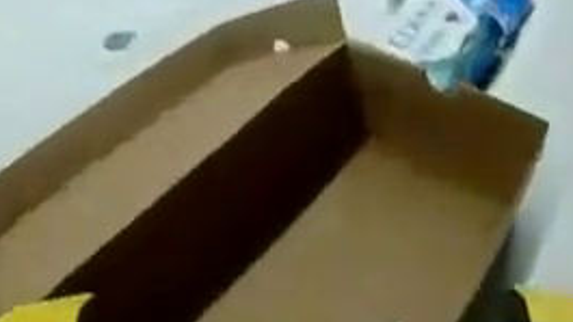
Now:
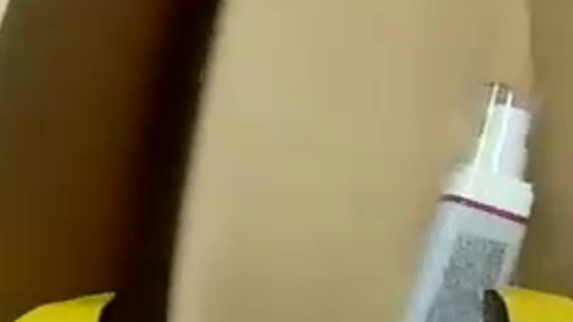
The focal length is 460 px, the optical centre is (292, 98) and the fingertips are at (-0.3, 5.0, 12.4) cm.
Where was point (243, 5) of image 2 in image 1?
[310, 222]
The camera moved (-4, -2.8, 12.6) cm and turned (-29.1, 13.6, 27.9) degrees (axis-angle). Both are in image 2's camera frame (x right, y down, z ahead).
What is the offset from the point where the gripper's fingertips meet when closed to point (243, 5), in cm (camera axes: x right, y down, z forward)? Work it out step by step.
In image 1: (310, 222)
Lens distortion: too large to triangulate
Depth ≈ 18.2 cm
Right of the camera = (x − centre x) × depth / focal length = (243 − 292) × 18.2 / 460 = -1.9 cm
Down from the camera = (y − centre y) × depth / focal length = (5 − 98) × 18.2 / 460 = -3.7 cm
Offset = (right, down, depth) − fingertips = (-1.9, -3.7, 18.2) − (-0.3, 5.0, 12.4) = (-1.6, -8.7, 5.8) cm
If I closed now, would that point be between the fingertips? no
